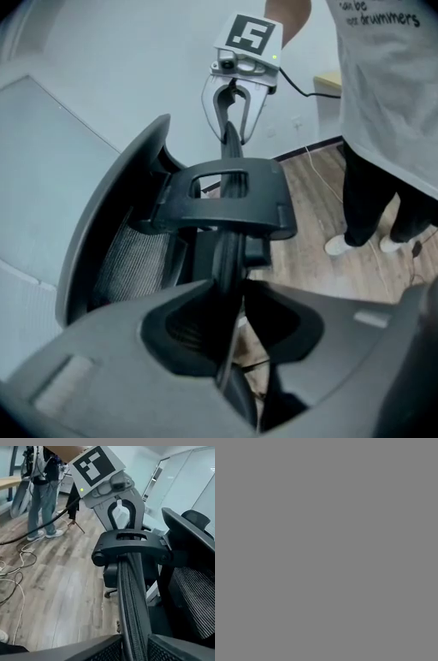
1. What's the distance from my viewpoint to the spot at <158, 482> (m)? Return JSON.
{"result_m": 3.14}
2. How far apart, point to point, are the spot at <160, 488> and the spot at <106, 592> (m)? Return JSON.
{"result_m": 3.11}
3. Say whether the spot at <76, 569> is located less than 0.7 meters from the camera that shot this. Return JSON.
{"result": false}
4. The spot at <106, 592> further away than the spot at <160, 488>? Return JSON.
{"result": false}
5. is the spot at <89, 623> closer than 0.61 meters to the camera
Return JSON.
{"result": false}
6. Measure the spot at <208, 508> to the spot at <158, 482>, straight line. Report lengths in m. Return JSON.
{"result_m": 2.60}
